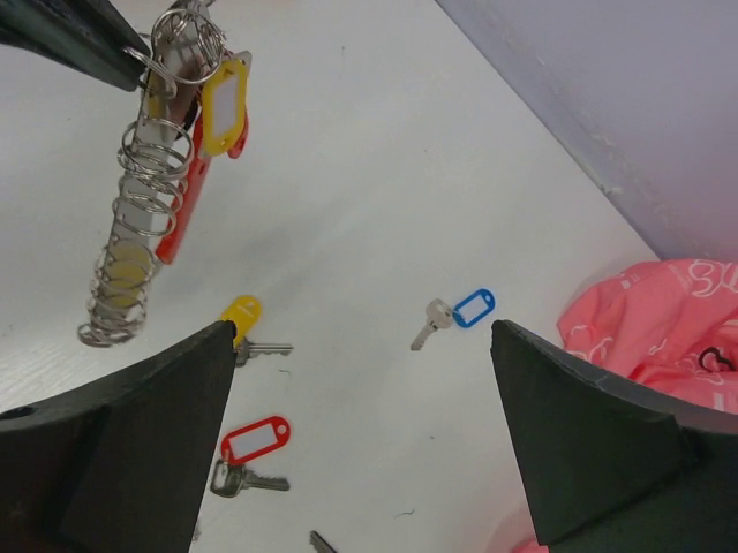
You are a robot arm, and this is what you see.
In the photo, is the silver key @ (439,313) further right or further left than the yellow tag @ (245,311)?
right
which direction does the silver key @ (439,313) need to be dragged to reach the red-tagged key @ (255,440), right or left?
left
Should the silver key @ (439,313) go down or up in the frame in order to reach the red-tagged key @ (255,440)?
down
